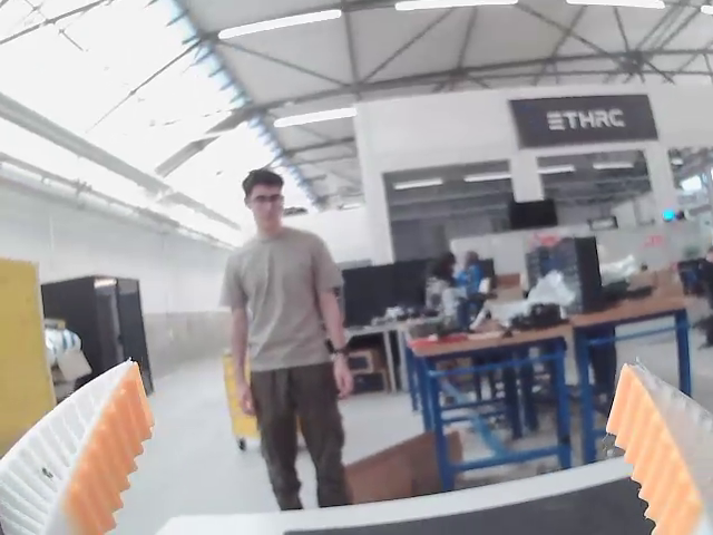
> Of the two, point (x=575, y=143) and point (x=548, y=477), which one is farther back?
point (x=575, y=143)
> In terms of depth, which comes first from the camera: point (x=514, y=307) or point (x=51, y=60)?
point (x=514, y=307)
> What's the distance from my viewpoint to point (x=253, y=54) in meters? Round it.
6.5
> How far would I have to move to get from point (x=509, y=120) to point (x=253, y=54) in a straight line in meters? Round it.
3.0
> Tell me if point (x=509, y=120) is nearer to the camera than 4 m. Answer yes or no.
no
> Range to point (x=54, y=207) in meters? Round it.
7.3
